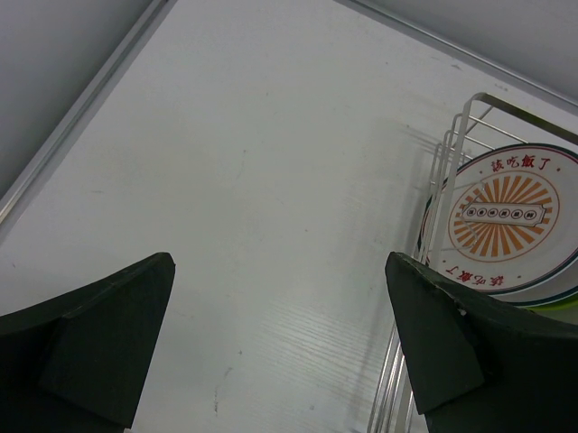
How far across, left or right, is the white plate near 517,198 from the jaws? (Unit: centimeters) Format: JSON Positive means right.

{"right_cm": 23.7}

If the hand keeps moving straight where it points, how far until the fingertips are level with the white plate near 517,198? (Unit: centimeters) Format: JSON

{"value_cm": 16.3}

